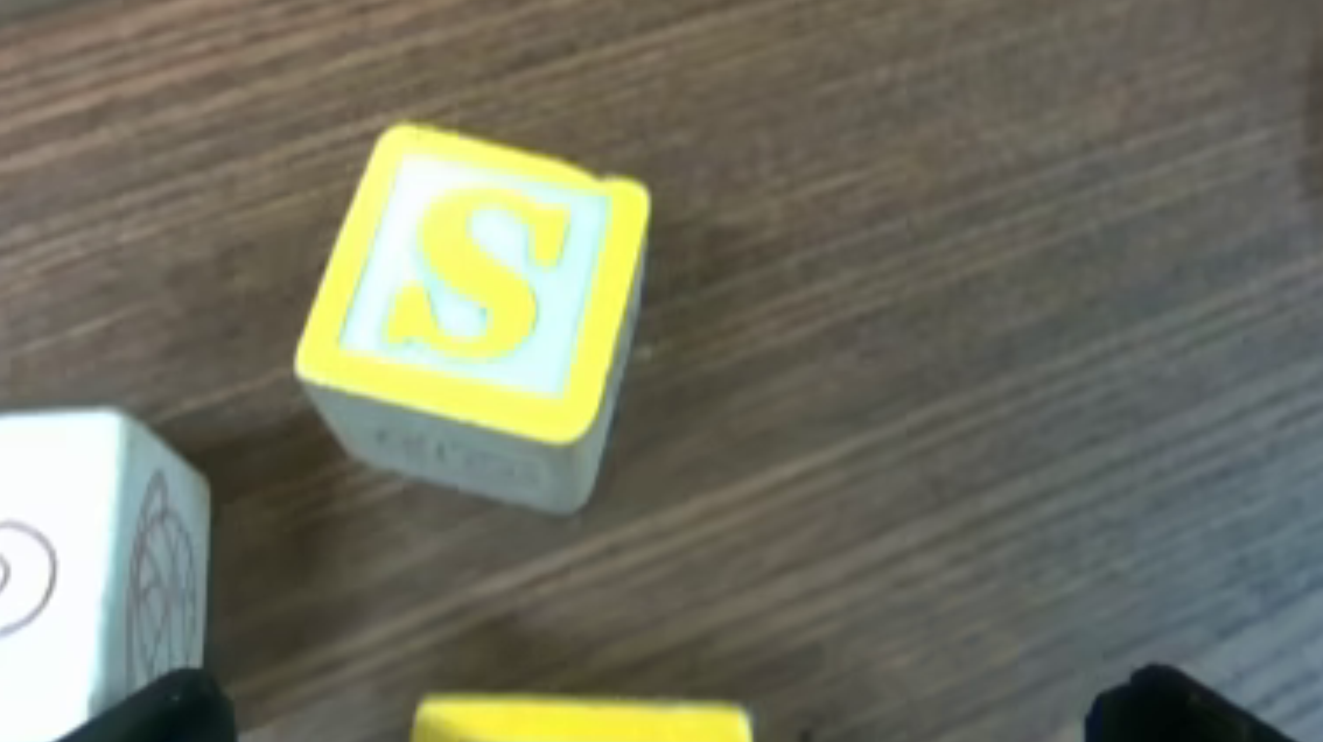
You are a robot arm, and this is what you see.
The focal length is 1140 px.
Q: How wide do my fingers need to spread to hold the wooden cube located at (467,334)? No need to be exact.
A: About 0.03 m.
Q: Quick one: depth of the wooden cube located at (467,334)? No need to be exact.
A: About 0.11 m.
